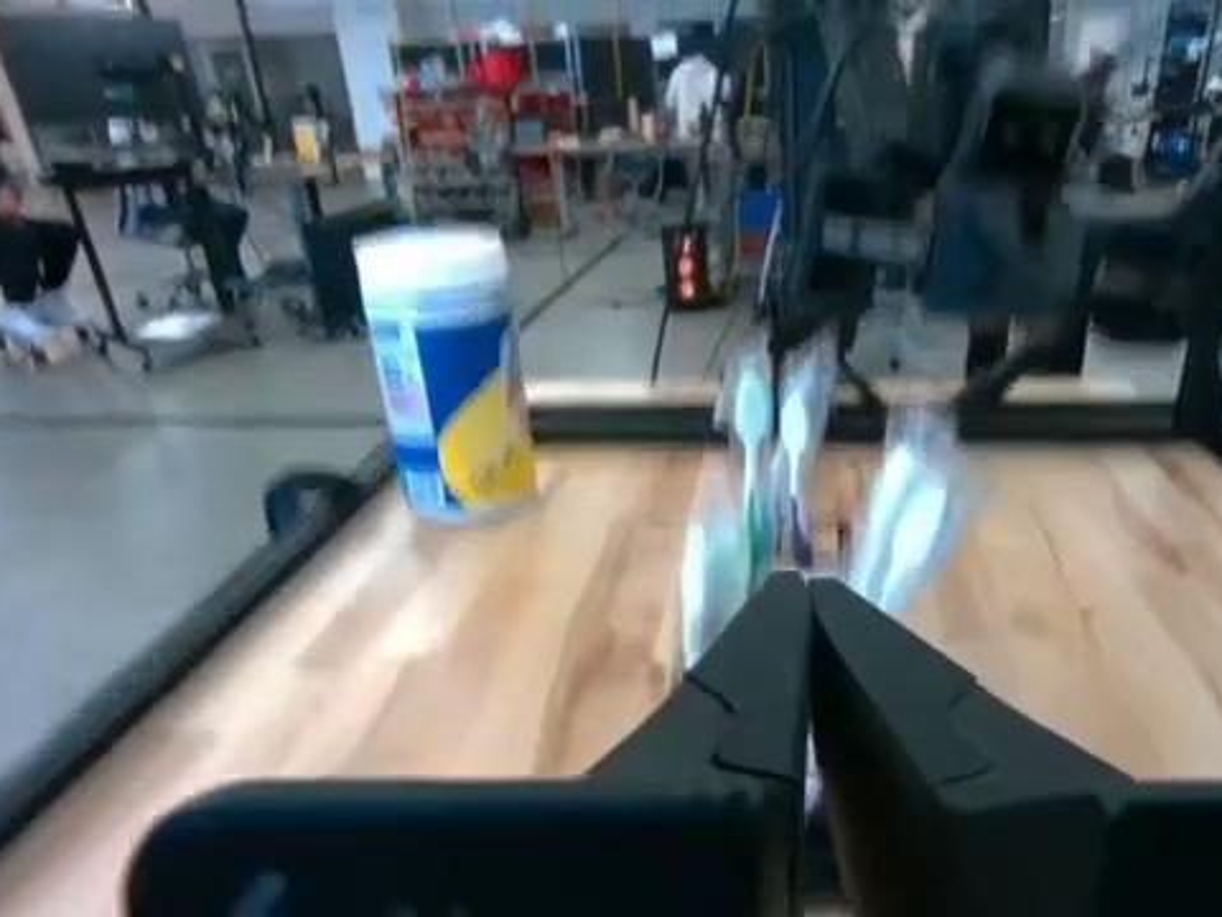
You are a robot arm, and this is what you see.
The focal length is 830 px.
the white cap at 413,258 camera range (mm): 591
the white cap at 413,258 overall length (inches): 4.1
